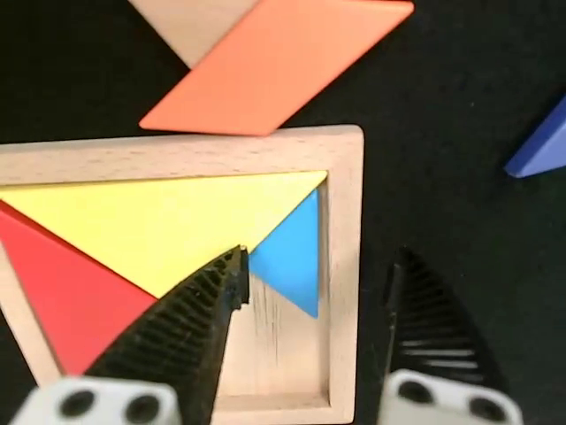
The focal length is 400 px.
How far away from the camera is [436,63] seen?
0.113 meters

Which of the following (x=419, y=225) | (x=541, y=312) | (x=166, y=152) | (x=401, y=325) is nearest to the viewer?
(x=401, y=325)

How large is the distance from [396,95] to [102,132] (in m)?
0.085

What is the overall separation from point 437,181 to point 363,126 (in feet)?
0.107

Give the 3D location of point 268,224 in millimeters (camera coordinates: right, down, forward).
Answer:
(-3, 6, 128)

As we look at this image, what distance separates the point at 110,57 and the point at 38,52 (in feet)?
0.060

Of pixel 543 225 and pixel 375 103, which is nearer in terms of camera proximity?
pixel 375 103

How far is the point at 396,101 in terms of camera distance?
0.383ft

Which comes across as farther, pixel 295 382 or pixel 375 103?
pixel 295 382

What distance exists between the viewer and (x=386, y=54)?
11.0cm

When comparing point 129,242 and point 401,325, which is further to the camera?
point 129,242

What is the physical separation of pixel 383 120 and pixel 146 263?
88 millimetres

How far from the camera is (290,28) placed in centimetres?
10.0

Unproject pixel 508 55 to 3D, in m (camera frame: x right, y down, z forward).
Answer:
(0.066, -0.043, 0.115)

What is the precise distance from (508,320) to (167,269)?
13.6 centimetres

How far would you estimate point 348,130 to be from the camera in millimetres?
117

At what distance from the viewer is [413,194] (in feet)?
0.434

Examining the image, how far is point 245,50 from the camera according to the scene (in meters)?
0.102

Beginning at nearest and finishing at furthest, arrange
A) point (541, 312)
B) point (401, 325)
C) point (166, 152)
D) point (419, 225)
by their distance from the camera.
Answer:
point (401, 325) → point (166, 152) → point (419, 225) → point (541, 312)

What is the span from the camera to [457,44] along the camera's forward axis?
4.37 inches

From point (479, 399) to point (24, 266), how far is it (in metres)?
0.133

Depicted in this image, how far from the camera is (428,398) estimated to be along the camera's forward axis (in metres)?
0.074

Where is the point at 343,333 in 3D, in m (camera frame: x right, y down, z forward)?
(0.024, 0.047, 0.150)
